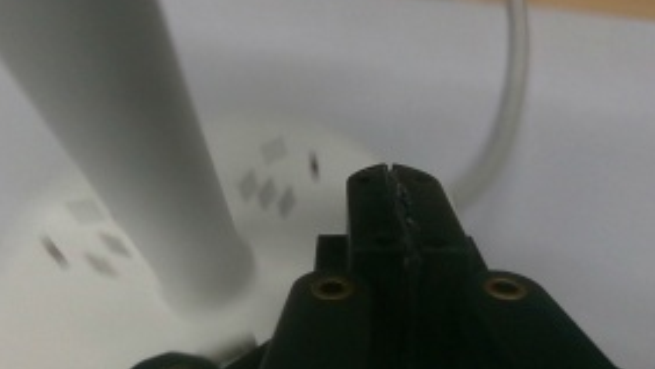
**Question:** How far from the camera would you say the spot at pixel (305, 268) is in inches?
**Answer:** ~5.0 inches.

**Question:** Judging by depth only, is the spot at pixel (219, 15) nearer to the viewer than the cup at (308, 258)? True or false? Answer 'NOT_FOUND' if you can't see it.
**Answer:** NOT_FOUND

